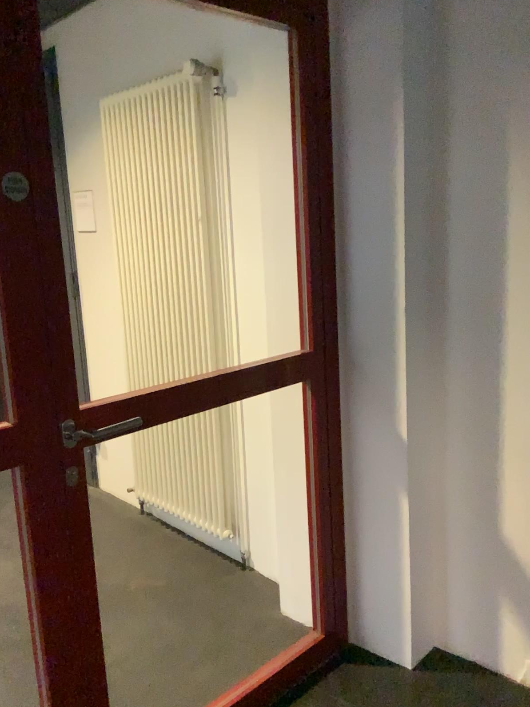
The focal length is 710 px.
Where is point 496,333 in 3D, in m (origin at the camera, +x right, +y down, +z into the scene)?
(0.70, -0.06, 2.13)

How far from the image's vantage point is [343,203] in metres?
2.25

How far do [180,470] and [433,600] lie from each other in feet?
4.41

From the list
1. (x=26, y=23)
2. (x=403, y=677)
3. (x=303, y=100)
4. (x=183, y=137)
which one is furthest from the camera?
(x=183, y=137)

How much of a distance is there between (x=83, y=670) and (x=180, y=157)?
1.98m

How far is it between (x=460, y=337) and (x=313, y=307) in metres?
0.48

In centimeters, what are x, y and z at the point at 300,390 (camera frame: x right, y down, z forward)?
(12, 12, 237)

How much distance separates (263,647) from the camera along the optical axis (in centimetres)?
255

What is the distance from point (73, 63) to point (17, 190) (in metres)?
2.60

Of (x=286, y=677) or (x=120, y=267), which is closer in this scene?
(x=286, y=677)

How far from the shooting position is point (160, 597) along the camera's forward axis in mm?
2925

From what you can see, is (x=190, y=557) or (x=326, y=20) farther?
(x=190, y=557)

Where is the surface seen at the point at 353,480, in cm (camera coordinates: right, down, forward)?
(30, 42, 236)

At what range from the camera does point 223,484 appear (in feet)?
10.3

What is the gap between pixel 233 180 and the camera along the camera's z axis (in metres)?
2.81

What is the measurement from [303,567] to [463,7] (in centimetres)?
193

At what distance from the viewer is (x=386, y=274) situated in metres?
2.16

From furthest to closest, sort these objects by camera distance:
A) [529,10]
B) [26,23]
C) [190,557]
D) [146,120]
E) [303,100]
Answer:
[190,557], [146,120], [303,100], [529,10], [26,23]

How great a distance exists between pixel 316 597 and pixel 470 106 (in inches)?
66.8

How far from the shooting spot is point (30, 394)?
155cm

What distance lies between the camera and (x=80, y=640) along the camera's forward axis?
1685 millimetres

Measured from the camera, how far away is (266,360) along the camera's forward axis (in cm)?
233
